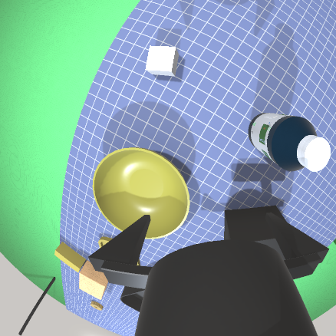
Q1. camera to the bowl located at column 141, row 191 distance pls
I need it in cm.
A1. About 29.0 centimetres

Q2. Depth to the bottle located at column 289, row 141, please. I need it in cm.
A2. About 12.8 centimetres

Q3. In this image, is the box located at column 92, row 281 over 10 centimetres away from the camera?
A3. Yes

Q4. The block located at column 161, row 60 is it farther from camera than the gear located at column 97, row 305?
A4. No

